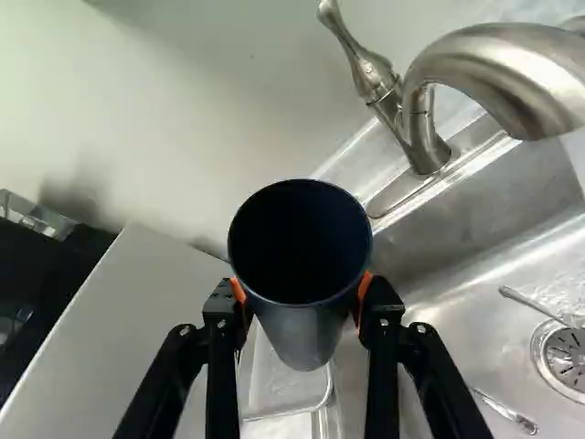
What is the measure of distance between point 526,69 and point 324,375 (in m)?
0.35

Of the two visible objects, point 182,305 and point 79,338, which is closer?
point 79,338

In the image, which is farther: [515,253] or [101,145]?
[101,145]

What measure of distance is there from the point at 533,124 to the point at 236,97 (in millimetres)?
383

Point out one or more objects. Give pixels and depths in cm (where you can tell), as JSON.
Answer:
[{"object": "dark cup", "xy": [305, 339]}, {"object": "drain", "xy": [567, 357]}, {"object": "tray", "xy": [282, 389], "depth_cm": 35.6}]

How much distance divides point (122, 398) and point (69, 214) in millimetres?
460

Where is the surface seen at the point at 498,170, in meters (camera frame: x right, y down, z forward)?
(0.276, -0.081, 0.298)

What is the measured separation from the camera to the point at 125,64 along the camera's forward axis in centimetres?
32.6

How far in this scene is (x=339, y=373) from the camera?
1.038ft

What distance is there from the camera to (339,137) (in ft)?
1.38

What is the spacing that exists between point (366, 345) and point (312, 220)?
8.7cm

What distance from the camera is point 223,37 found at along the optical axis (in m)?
0.31

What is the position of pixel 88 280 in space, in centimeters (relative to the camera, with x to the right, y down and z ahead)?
(-33.9, 8.3, 34.3)

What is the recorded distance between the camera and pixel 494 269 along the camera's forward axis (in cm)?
38.3

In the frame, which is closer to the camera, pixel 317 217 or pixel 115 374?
pixel 317 217

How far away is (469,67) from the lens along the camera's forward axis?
0.12 metres

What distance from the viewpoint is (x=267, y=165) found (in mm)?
452

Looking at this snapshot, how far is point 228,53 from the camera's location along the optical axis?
1.067 feet
